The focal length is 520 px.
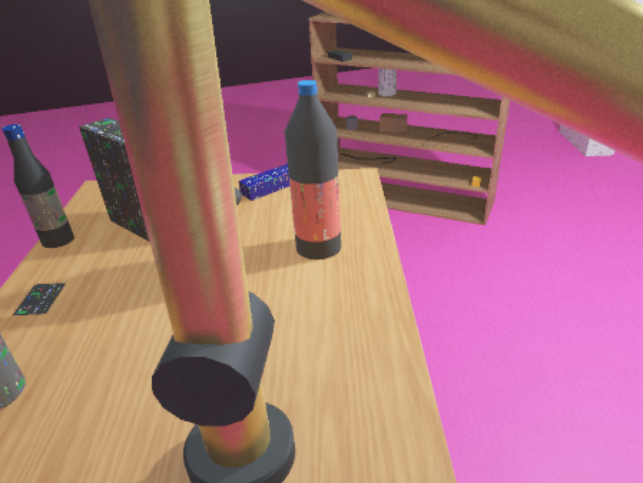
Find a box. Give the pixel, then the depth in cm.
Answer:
(265, 182), 120.9 cm

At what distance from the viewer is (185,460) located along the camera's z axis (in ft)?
1.947

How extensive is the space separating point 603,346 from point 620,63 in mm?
1634

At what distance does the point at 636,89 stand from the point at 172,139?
0.292 metres

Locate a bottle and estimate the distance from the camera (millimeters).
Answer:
(37, 192), 1015 millimeters

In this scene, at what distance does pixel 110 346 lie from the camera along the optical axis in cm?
81.8

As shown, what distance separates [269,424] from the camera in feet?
2.052

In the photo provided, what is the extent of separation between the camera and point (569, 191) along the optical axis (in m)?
2.582

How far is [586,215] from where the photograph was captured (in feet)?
7.773

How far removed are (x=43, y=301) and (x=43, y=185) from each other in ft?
0.747

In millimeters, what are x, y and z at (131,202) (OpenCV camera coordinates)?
(-364, -72, 1048)

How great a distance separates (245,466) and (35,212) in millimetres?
706

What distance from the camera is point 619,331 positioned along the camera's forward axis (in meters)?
1.698

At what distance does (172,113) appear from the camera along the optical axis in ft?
1.216

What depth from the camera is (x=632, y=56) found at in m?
0.273

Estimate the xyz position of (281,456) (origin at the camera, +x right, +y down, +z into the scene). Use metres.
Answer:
(-0.046, 0.245, 0.586)
